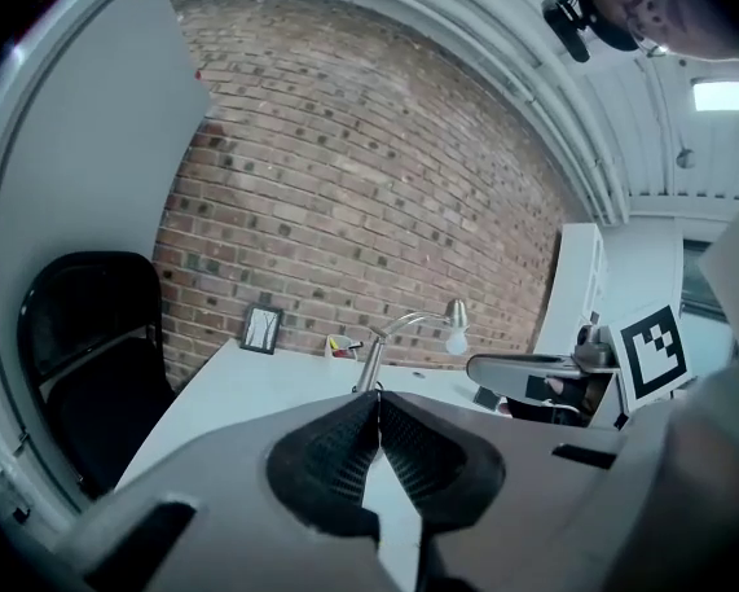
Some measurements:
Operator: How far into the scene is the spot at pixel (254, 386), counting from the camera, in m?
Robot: 0.423 metres
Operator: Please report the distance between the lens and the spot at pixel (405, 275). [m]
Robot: 0.764 metres
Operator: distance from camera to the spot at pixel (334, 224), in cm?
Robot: 64.6 centimetres
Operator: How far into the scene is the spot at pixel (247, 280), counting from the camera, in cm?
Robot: 58.7 centimetres
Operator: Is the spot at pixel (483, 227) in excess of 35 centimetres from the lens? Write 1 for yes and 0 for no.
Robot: 1
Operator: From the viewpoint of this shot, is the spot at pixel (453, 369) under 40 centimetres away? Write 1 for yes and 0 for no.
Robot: 0
